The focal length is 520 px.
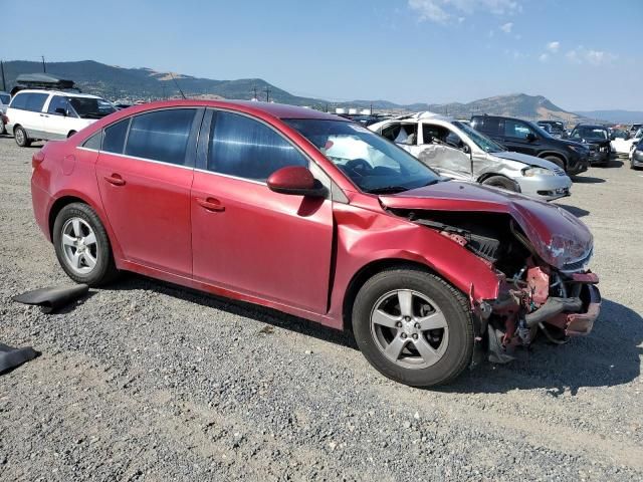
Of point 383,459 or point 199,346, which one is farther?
point 199,346

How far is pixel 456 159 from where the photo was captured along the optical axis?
31.5 feet

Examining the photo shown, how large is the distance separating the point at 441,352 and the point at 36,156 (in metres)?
4.10

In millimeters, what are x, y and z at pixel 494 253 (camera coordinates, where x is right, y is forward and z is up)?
(1105, 3346, -80)

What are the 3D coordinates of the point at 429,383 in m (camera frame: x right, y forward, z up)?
(0.66, 3.19, -0.86)

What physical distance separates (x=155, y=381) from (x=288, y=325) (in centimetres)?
119

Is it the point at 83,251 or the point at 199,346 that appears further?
the point at 83,251

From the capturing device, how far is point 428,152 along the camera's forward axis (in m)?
9.46

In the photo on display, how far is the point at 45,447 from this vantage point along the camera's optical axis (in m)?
2.57

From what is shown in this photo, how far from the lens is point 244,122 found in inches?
151

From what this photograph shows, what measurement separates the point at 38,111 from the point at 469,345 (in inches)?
676

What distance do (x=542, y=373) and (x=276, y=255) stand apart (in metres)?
1.97

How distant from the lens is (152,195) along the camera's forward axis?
3.98 metres

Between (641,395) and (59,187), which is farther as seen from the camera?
(59,187)

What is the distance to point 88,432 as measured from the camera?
2703 mm

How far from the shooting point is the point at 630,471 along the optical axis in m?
2.61

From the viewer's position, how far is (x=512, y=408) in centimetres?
315

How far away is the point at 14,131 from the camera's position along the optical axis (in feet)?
57.1

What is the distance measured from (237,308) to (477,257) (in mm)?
2151

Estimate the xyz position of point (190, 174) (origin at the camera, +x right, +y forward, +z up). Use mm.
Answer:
(-964, 3857, 491)

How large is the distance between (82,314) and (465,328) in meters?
2.91

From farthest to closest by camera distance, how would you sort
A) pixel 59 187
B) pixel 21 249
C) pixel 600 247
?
1. pixel 600 247
2. pixel 21 249
3. pixel 59 187

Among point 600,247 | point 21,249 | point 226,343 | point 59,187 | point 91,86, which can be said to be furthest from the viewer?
point 91,86
